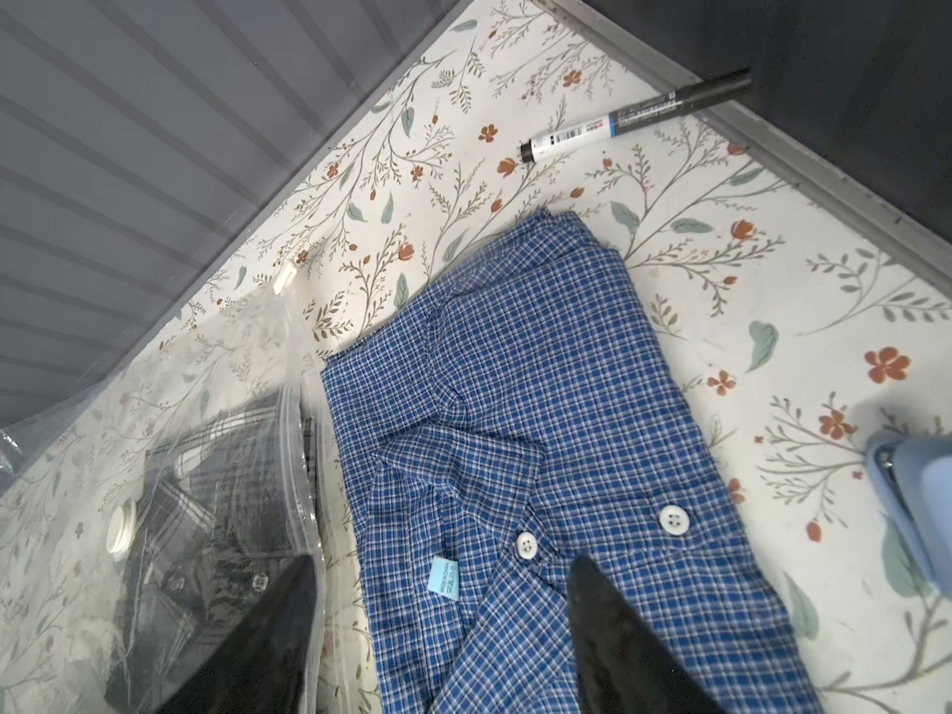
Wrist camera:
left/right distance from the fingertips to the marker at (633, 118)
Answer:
right: 0.129 metres
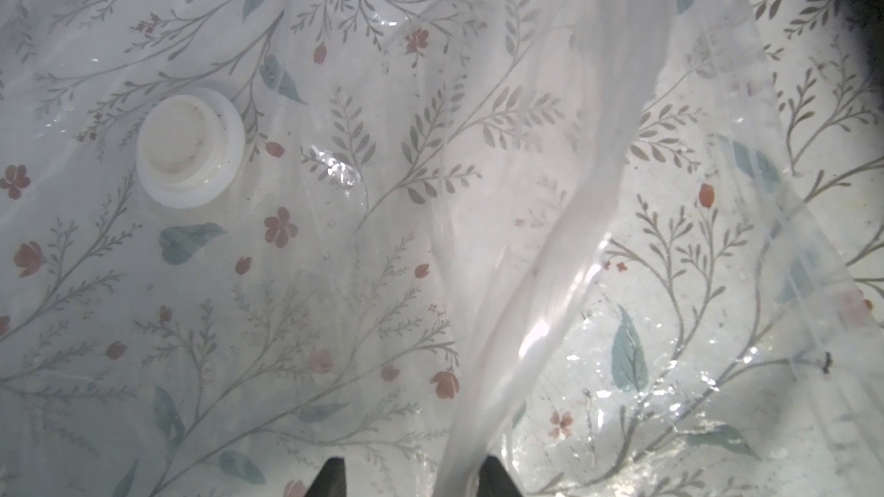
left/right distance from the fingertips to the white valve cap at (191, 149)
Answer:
left: 0.102 metres
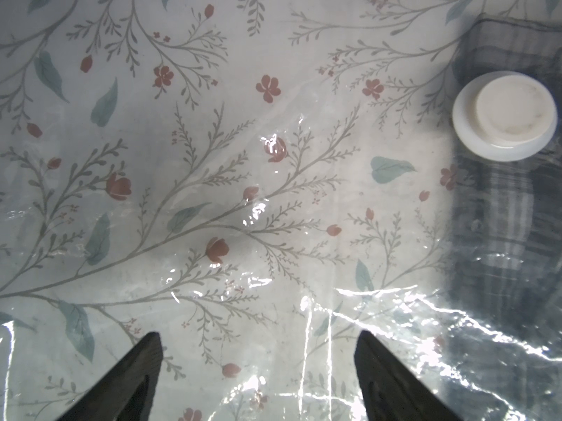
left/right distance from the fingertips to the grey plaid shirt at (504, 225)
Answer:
right: 0.161 metres
